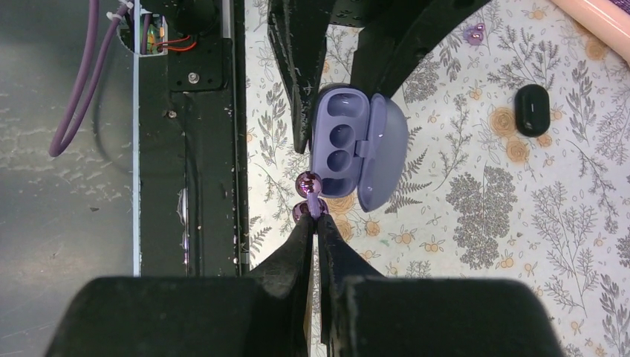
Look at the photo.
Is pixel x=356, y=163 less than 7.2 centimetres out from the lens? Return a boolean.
false
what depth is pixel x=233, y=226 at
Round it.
40 centimetres
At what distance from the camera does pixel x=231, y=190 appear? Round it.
41 centimetres
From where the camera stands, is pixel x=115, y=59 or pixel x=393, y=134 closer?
pixel x=393, y=134
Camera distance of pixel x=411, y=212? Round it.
41 centimetres
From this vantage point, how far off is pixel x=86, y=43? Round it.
41 centimetres
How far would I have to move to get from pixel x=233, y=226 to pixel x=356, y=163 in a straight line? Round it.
27 centimetres
